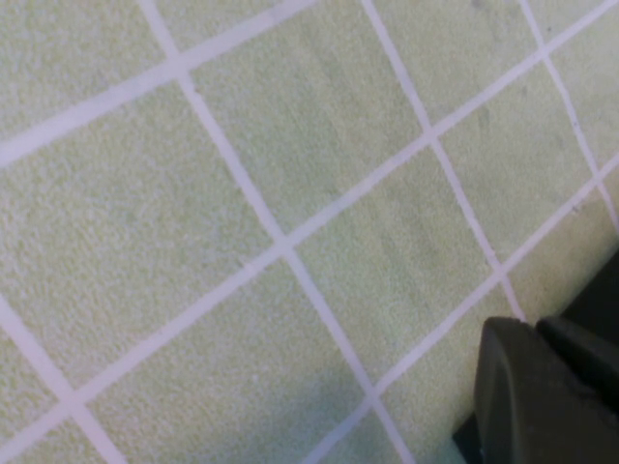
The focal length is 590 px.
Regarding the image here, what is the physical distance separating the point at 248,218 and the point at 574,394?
6.5cm

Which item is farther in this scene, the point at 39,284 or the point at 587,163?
the point at 587,163

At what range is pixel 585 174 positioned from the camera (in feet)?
0.548

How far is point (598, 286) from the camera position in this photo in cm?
16.4

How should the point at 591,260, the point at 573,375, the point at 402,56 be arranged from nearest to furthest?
the point at 573,375 < the point at 402,56 < the point at 591,260

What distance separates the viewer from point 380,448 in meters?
0.130

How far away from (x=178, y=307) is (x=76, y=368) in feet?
0.065

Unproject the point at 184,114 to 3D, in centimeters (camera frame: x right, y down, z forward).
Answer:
(-2.3, -2.5, 11.0)

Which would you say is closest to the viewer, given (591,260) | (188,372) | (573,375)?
(573,375)

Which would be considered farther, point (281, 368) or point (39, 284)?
point (281, 368)

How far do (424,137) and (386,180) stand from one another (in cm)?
1.5

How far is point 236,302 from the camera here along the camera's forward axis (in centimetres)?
11.4

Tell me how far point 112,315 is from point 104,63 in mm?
44

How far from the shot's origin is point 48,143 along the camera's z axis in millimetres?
99

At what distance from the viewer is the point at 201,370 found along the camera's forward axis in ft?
0.363

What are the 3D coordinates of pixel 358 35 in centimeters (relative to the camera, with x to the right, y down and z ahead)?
(1.1, -4.6, 13.0)

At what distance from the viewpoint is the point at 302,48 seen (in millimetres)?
123

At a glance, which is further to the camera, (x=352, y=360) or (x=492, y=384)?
(x=352, y=360)

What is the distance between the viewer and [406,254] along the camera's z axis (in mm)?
135

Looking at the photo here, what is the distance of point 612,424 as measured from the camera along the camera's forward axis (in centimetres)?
7.6

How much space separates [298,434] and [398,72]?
8.3 centimetres

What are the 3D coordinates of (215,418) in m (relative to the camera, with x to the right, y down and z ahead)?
(-0.017, 0.033, 0.112)
